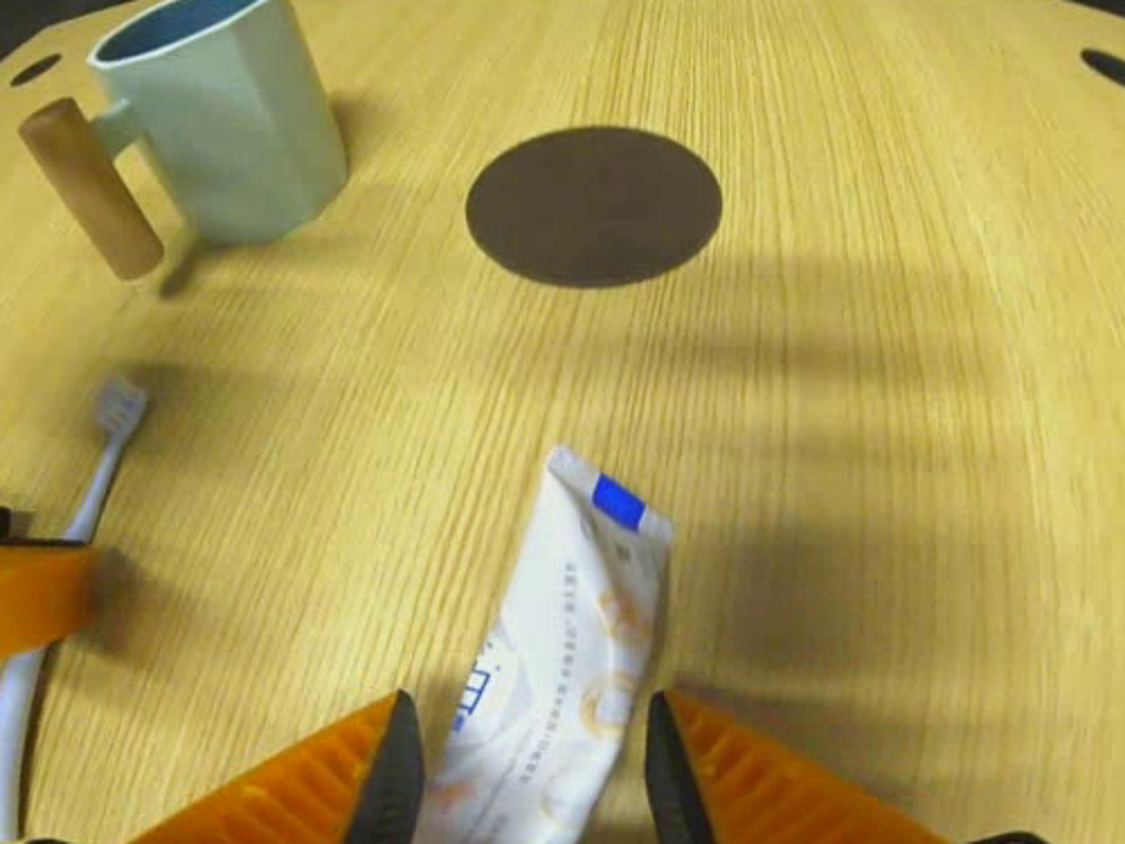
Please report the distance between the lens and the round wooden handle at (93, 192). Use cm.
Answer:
20.7 centimetres
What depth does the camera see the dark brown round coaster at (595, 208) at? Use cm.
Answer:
26.0 centimetres
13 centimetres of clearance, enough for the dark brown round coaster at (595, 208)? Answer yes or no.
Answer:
yes
